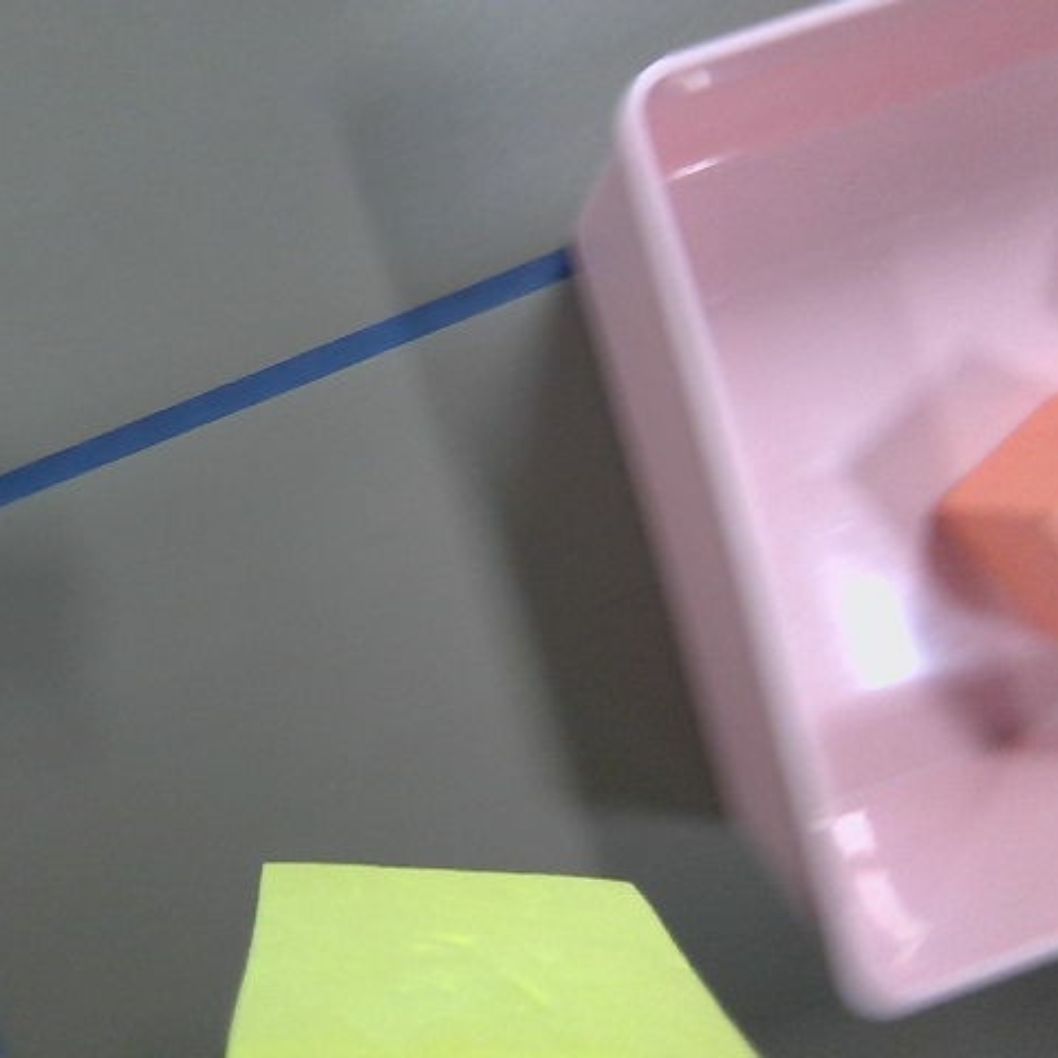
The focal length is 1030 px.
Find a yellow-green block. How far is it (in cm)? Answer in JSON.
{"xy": [318, 997], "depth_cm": 13.0}
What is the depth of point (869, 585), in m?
0.359
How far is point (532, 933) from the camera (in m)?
0.149
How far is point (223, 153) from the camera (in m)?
0.344
